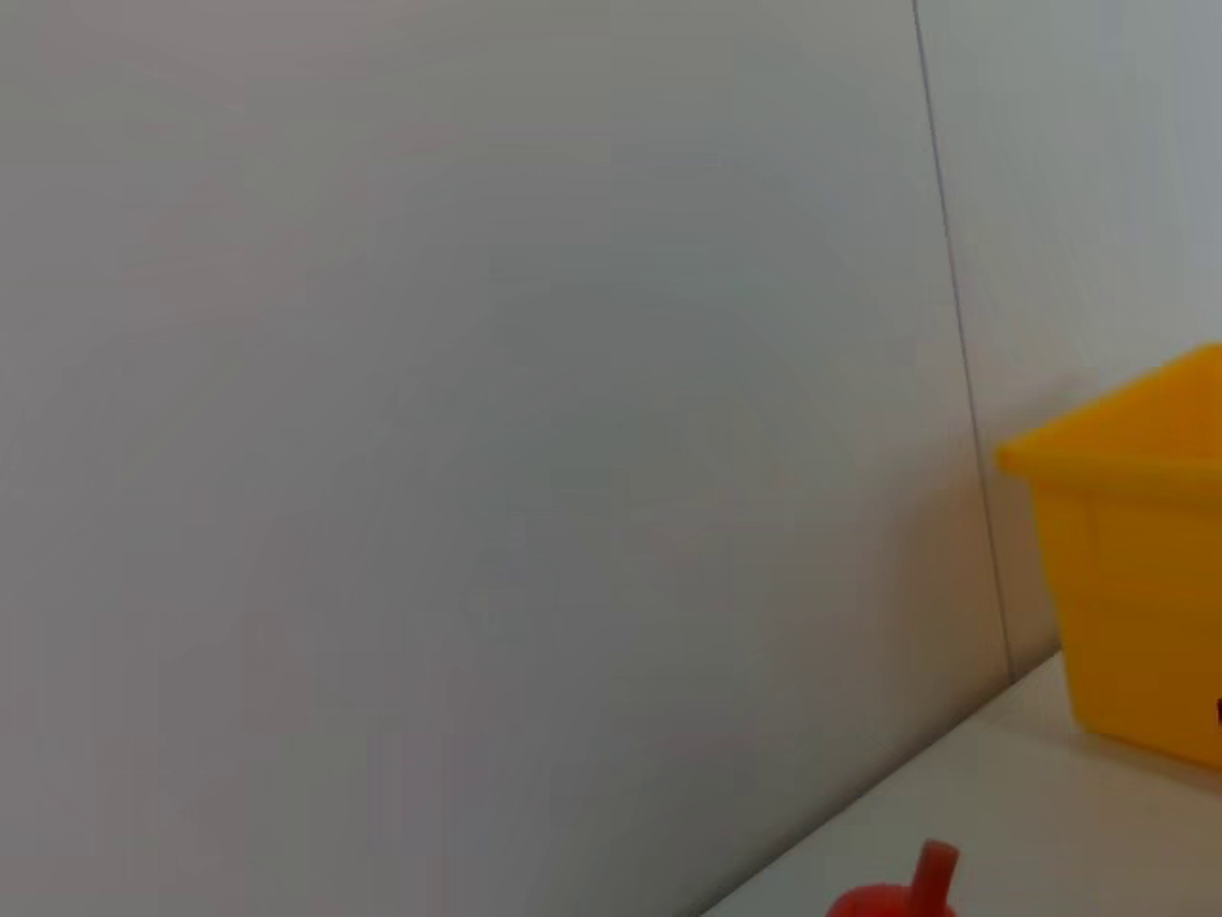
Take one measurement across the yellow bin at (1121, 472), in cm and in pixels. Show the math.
True span ~ 12.7 cm
Edge pixels: (1110, 396), (1110, 734)
Span in pixels = 734 - 396 = 338 px
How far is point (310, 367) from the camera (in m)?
0.309
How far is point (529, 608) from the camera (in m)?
0.356
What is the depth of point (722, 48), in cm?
38.6
